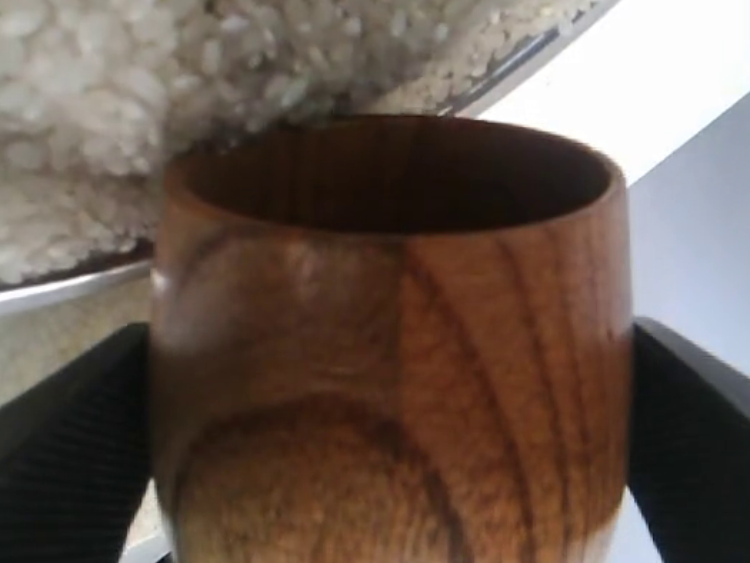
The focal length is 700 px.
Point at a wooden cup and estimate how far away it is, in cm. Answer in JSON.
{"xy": [393, 317], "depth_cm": 7.6}
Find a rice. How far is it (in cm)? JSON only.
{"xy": [97, 35], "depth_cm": 8.6}
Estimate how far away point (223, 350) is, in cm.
8.3
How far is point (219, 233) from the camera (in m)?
0.08
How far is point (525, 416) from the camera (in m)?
0.08
